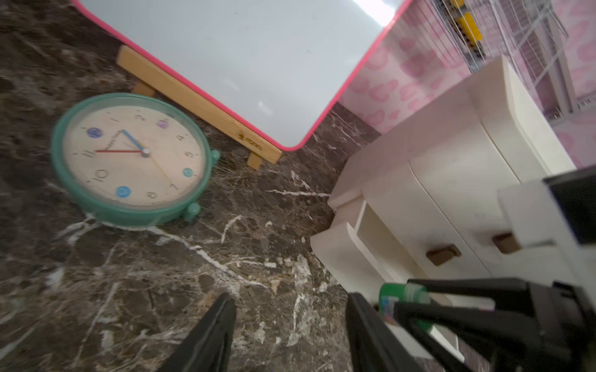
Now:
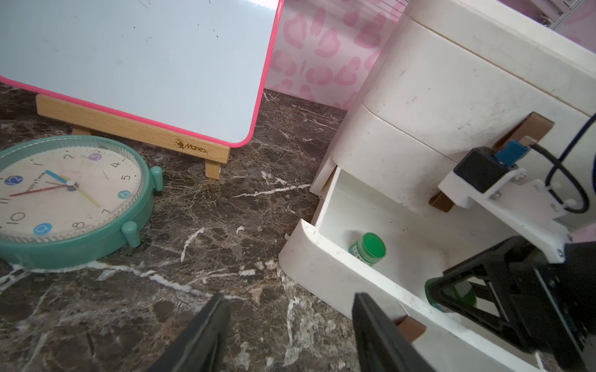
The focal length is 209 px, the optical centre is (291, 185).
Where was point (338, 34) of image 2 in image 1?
[389, 53]
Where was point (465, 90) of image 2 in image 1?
[491, 190]
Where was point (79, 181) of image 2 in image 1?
[152, 149]
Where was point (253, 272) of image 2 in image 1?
[275, 265]
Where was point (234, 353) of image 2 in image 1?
[255, 329]
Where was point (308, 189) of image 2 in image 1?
[326, 199]
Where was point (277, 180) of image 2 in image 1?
[303, 184]
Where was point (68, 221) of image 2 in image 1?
[143, 189]
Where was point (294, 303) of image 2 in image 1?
[301, 298]
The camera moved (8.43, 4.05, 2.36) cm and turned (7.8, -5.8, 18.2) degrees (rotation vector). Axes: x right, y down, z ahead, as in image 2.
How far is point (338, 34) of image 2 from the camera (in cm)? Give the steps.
In image 1: (389, 53)
Lens distortion: small, but non-square pixels can throw off triangulation
Depth by eye: about 49.3 cm
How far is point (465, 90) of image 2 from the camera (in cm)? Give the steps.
In image 1: (491, 190)
Lens distortion: small, but non-square pixels can throw off triangulation
Depth by eye: about 18.4 cm
